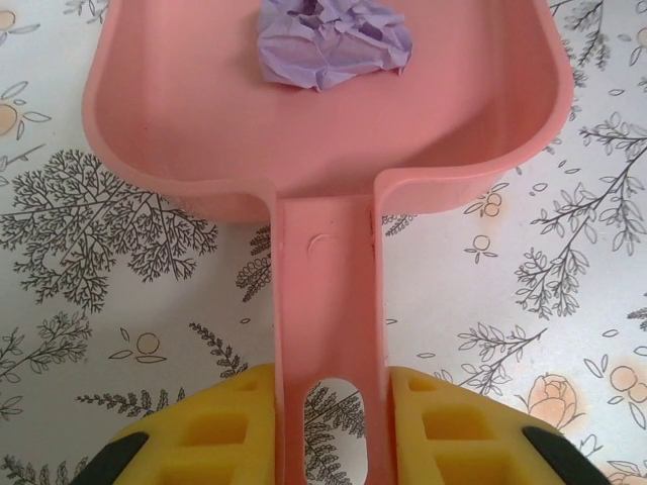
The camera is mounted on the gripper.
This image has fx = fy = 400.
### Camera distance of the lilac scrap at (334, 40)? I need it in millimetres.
136 millimetres

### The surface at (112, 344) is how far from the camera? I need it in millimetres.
132 millimetres

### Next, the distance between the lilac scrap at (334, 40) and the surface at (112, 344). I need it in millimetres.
129 millimetres

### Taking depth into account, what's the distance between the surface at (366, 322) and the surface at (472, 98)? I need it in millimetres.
94 millimetres

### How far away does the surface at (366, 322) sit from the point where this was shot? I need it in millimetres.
89 millimetres

